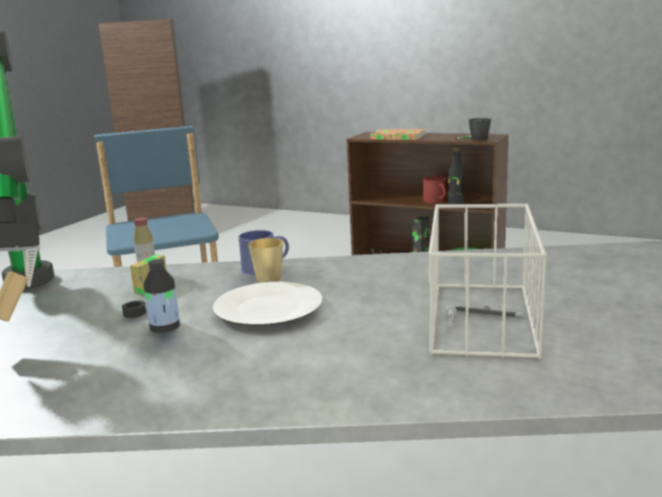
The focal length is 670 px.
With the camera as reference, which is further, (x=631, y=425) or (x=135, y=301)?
(x=135, y=301)

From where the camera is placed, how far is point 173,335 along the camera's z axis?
125.9 centimetres

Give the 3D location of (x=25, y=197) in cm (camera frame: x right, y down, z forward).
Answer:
(-69.7, -11.6, 152.8)

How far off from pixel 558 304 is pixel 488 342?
224mm

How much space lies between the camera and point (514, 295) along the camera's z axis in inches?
53.69

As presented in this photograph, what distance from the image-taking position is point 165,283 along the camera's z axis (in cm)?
125.3

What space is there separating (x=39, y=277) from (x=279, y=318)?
2.076 ft

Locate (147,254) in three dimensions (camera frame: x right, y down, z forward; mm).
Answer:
(-428, 14, 1569)

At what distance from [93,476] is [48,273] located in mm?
739

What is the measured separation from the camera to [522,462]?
76.93 inches

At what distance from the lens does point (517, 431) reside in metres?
0.950

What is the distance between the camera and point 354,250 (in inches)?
114.40

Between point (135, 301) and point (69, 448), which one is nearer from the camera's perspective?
point (69, 448)

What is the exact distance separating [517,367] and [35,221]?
109.7 cm

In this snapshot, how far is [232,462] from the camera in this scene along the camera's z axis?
2018 millimetres

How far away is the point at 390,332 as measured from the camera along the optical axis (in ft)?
4.029

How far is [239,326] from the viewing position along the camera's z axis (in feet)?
4.210

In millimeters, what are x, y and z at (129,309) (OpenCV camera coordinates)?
(-404, 123, 1346)

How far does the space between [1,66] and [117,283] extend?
0.523 meters

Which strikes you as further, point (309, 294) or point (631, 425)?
point (309, 294)

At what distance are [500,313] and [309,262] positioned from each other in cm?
51.8
